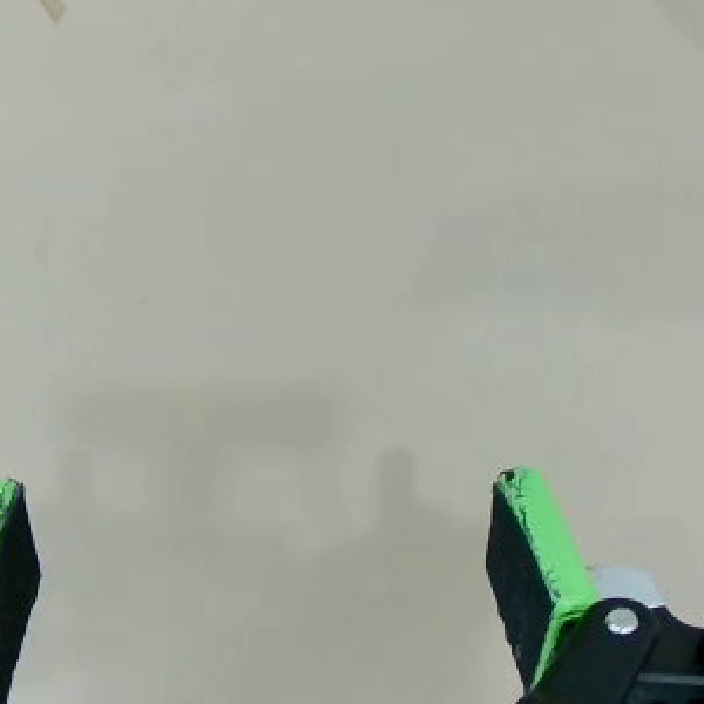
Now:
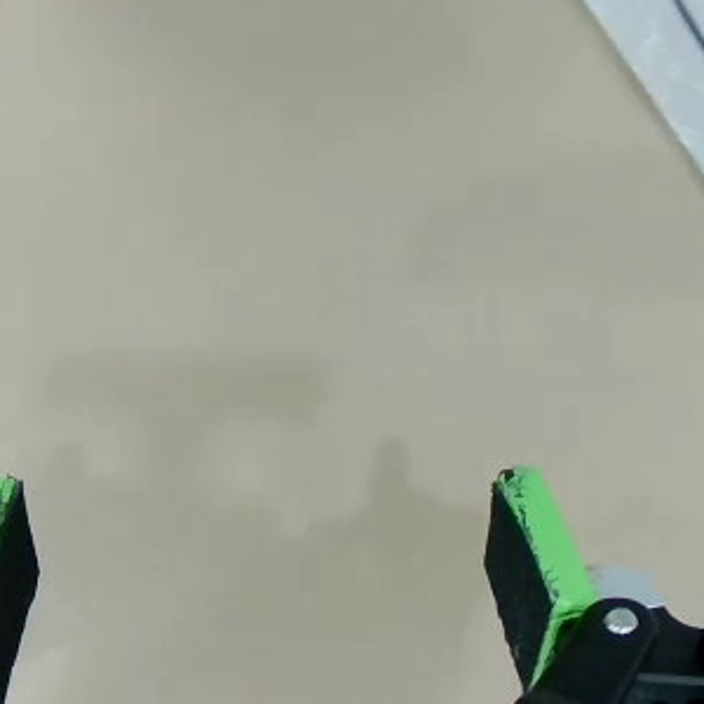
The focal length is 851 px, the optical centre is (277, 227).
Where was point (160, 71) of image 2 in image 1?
[237, 82]
